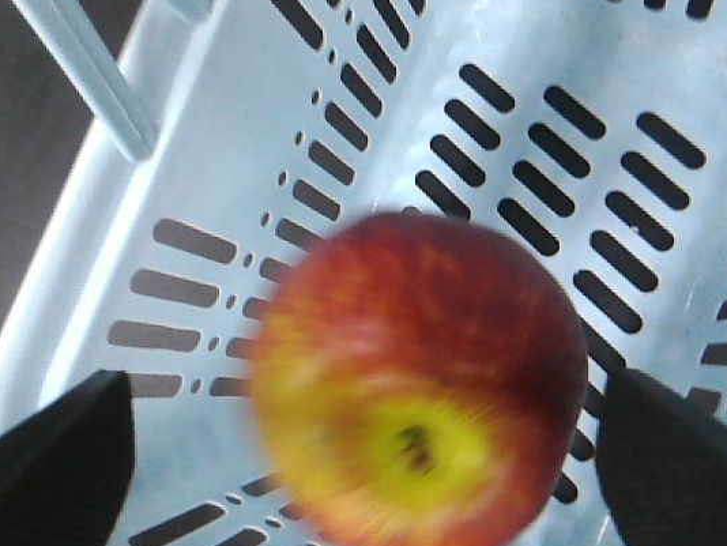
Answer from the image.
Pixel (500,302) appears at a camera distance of 13.2 cm.
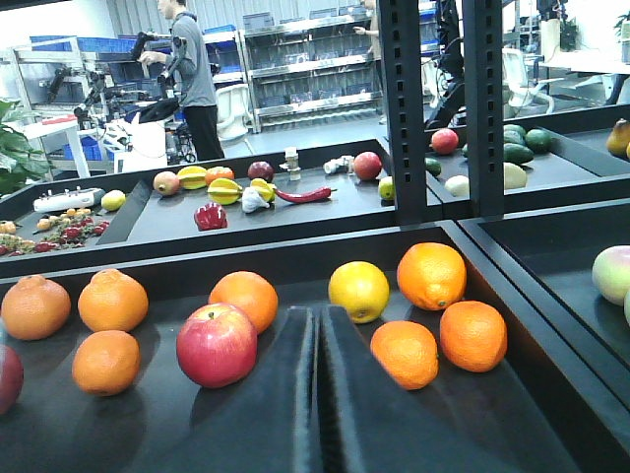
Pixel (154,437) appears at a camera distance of 52.8 cm.
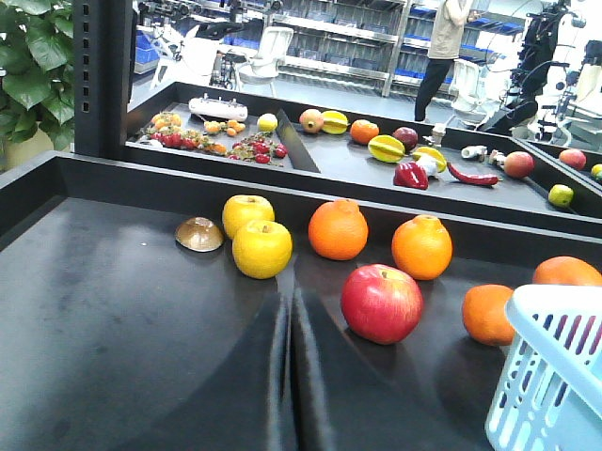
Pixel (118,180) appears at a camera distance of 78.0 cm.
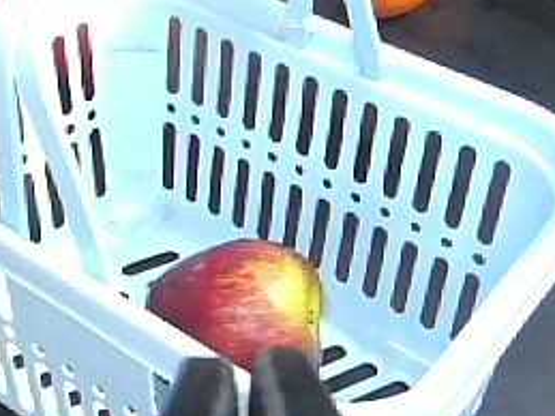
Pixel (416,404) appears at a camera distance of 32.3 cm.
